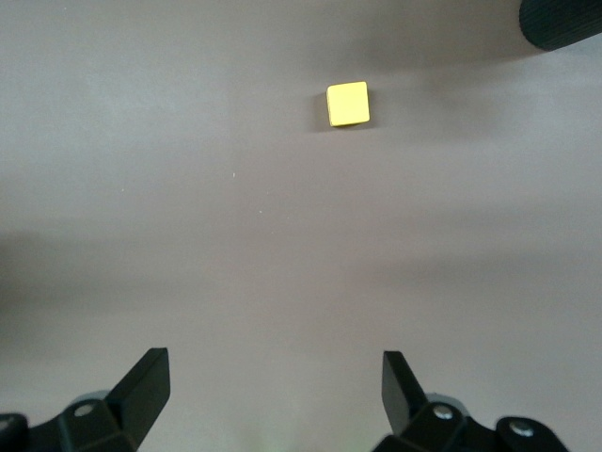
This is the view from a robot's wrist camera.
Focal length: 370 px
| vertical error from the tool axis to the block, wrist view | up by 0.19 m |
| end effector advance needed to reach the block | 0.32 m |
